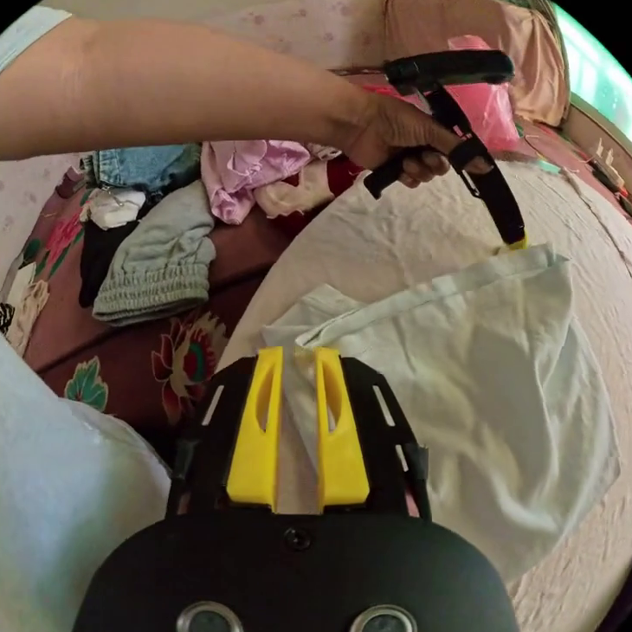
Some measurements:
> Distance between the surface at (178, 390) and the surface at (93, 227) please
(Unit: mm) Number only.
391
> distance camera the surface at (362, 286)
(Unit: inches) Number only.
8.9
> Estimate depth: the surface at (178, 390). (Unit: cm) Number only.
28.1
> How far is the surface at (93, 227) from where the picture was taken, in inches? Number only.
13.5
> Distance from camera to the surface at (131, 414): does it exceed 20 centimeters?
Yes
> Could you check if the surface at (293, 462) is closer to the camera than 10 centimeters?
No
